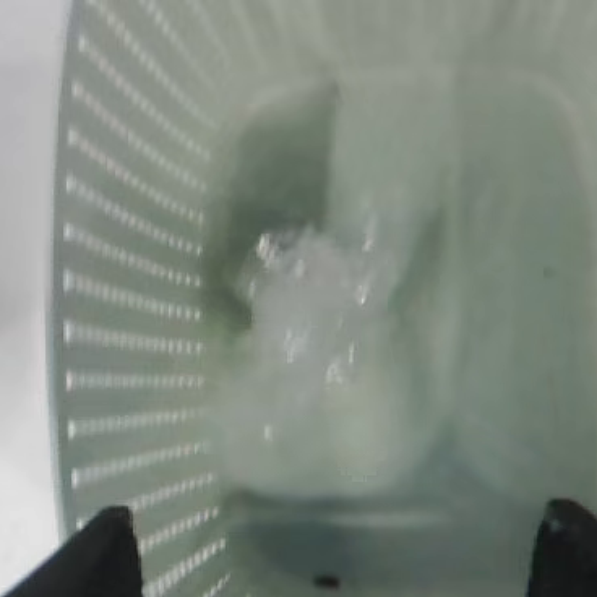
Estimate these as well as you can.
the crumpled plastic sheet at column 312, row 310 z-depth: 252 millimetres
